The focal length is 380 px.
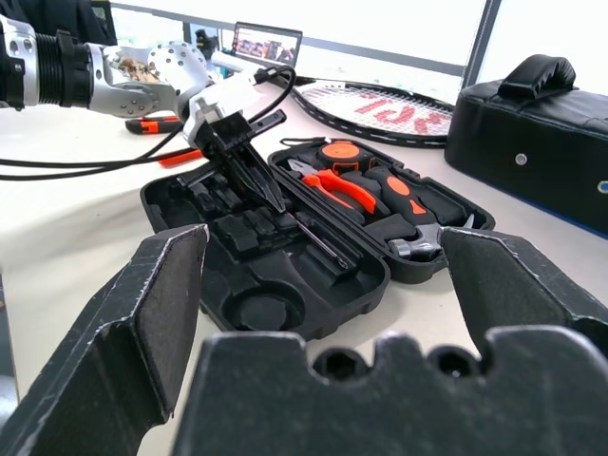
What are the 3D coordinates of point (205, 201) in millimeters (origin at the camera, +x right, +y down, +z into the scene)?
(-93, -23, 374)

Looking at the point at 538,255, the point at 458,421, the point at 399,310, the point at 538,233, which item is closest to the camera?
the point at 458,421

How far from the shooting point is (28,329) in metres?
0.262

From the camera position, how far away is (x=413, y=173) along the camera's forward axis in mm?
436

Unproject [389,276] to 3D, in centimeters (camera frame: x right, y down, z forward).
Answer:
(6.8, 4.0, 28.8)

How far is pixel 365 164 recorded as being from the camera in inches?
18.17

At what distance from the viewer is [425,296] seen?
1.030 feet

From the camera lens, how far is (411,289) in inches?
12.64

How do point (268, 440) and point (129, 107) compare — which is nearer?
point (268, 440)

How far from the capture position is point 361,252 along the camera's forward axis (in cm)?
31.9

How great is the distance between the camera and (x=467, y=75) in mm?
904

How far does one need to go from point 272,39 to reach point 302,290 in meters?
1.005

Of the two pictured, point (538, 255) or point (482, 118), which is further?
point (482, 118)

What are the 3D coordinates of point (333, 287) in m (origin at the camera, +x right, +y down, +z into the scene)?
(0.028, 0.051, 0.304)

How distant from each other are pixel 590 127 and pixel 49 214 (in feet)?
1.841

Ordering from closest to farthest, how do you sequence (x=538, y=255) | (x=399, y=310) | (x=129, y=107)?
(x=538, y=255) < (x=399, y=310) < (x=129, y=107)

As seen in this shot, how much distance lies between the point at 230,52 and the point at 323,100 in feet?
2.192

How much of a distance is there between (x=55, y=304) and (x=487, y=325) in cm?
30.5

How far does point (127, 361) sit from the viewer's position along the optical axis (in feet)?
0.202

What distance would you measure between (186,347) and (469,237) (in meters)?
0.069

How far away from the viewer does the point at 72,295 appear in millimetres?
290

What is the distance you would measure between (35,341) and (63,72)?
215 millimetres
